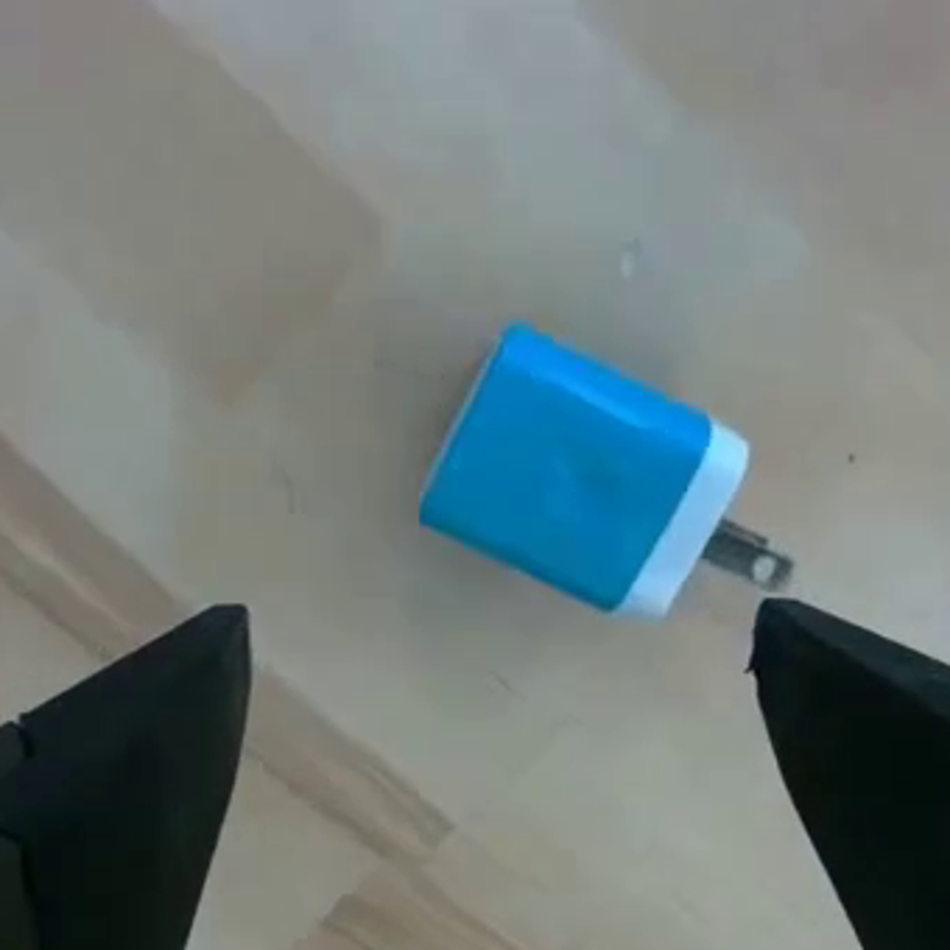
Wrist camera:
**Question:** Give me the depth of the blue charger cube. I need it in inches. A rough figure will do.
**Answer:** Close to 5 inches.

**Question:** Looking through the wrist camera, do I go up or down to face the blue charger cube head-on?
**Answer:** That's a move up.

